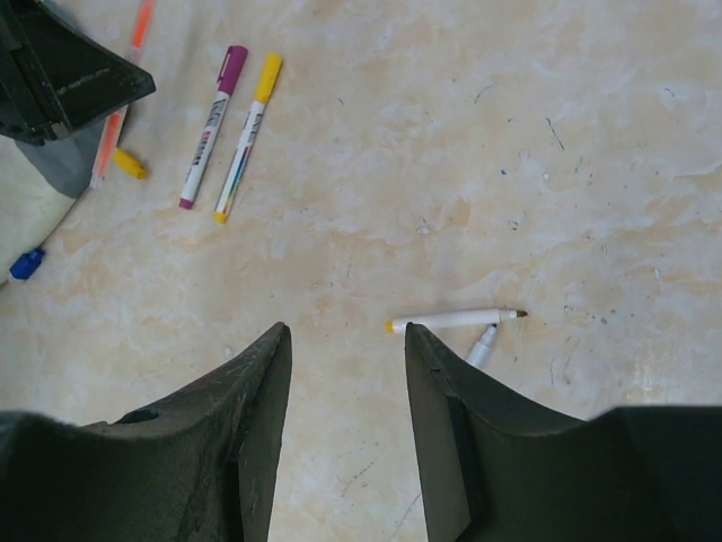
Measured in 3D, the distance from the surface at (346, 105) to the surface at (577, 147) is 16.2 cm.
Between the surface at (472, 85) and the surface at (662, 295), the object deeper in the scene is the surface at (472, 85).
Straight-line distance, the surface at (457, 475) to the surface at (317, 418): 24.0 cm.
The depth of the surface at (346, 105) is 32.8 cm.
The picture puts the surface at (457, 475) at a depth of 7.7 cm.
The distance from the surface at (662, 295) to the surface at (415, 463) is 17.6 cm.
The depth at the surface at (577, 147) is 27.1 cm.
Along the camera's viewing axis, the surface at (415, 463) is 27.8 cm out.
